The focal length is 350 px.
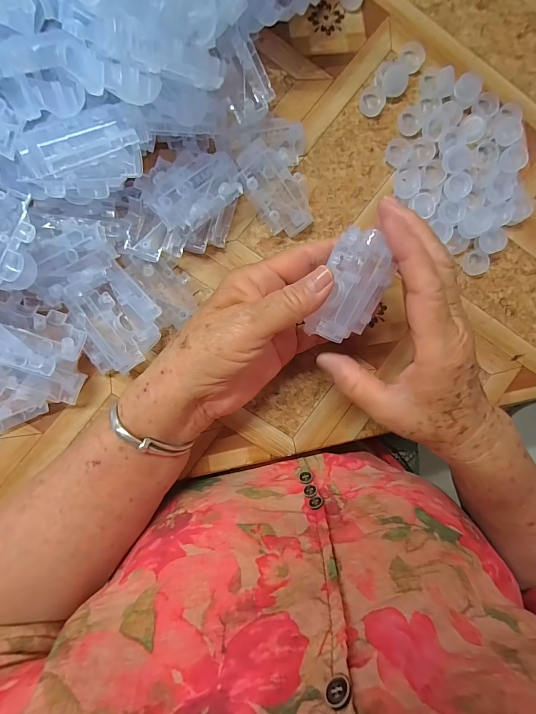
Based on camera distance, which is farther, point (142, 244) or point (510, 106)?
point (510, 106)

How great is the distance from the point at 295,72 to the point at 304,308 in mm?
219

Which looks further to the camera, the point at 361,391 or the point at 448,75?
the point at 448,75

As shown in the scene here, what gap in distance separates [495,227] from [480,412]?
16.9 cm

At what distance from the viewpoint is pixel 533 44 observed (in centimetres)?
30.7

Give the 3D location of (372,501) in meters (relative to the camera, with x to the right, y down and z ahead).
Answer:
(0.078, 0.108, 0.258)

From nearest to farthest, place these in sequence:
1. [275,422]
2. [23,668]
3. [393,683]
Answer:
[393,683] < [23,668] < [275,422]

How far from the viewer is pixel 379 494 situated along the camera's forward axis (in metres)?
0.263

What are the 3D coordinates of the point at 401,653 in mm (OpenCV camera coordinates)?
(61, 136, 158)

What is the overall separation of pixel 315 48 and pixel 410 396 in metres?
0.288

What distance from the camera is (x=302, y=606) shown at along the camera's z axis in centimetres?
18.3

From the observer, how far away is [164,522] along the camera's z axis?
24.2cm

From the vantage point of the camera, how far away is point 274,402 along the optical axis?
27.8cm

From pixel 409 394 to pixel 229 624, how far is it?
164 mm

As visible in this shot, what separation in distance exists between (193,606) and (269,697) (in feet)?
0.196

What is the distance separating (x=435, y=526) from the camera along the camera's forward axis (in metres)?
0.241

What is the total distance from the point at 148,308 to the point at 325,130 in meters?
0.204

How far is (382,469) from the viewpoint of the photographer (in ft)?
0.986

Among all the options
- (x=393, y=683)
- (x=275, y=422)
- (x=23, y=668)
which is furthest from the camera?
(x=275, y=422)

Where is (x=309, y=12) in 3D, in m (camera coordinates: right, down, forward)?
(0.034, -0.278, 0.279)

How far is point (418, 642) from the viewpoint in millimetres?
165

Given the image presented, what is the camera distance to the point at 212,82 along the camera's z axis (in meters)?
0.198

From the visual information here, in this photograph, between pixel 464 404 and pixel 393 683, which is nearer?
pixel 393 683
